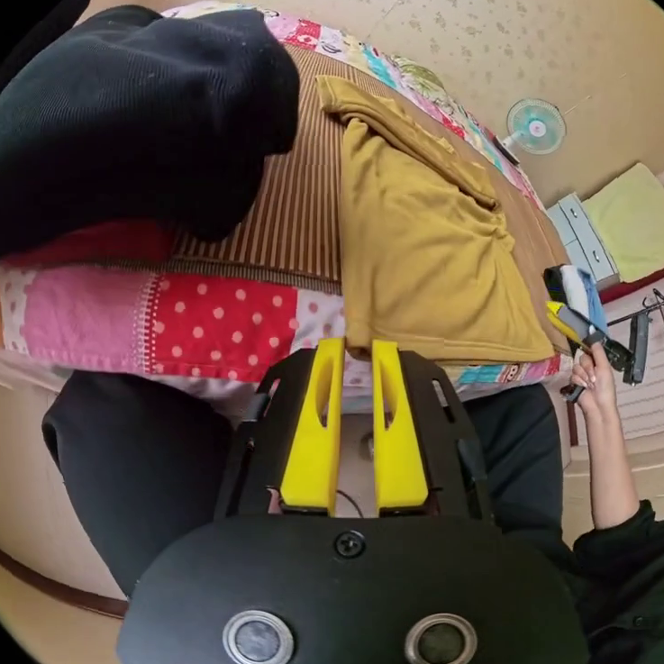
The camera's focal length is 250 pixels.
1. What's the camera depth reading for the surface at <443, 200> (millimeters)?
Measured from the camera, the surface at <443, 200> is 408 millimetres away.
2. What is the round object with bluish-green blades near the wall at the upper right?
An electric fan
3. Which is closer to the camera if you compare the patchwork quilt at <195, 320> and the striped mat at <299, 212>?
The patchwork quilt at <195, 320> and the striped mat at <299, 212> differ in depth, and the closer of them is the patchwork quilt.
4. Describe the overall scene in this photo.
A gripper with yellow fingers points at a bed where a mustard-coloured garment and a dark piece of fabric lie on a brown striped mat over a colourful patchwork cover. Someone in dark trousers is by the bed, and a hand at the right holds another device with yellow parts. Patterned wallpaper and a small drawer unit are visible in the background.
